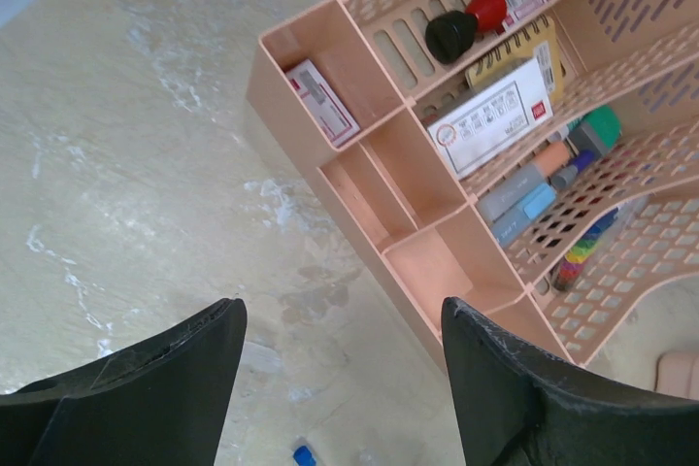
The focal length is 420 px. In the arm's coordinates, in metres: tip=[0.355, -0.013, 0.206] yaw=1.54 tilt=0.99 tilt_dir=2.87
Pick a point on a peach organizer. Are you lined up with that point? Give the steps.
Peach organizer: at (667, 58)
Spot straight below the gripper: (265, 294)
Error right in the image ≈ 0.254 m
Error up in the image ≈ 0.170 m
Image right, in the arm's axes = (cos(yaw), sin(yaw)) = (cos(1.54), sin(1.54)) = (0.031, 1.000)
Image up, in the arm's axes = (-sin(yaw), cos(yaw)) = (-1.000, 0.031)
Move = error right × image right + error up × image up = 0.254 × (0.031, 1.000) + 0.170 × (-1.000, 0.031) = (-0.162, 0.259) m
Target = tip + move = (0.355, -0.013) + (-0.162, 0.259) = (0.193, 0.246) m
Distance to move = √((-0.162)² + 0.259²) = 0.305 m
Lined up (within 0.02 m)? 0.305 ≥ 0.02, so no
